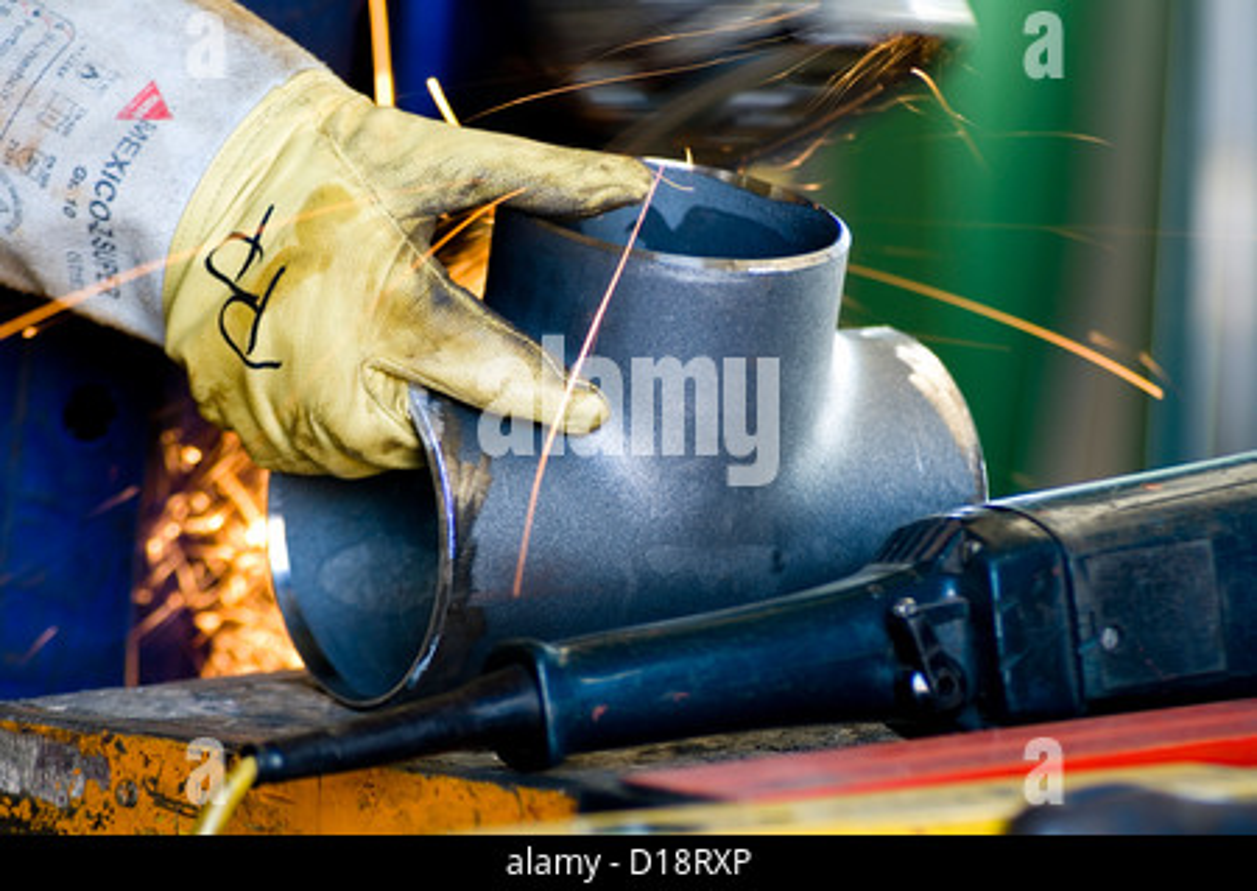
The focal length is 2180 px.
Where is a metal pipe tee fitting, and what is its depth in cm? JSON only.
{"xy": [657, 479], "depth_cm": 72.1}
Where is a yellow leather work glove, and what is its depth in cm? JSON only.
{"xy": [358, 277], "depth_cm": 71.3}
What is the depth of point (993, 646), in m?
0.624
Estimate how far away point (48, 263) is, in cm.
79.1
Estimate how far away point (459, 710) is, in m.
0.563
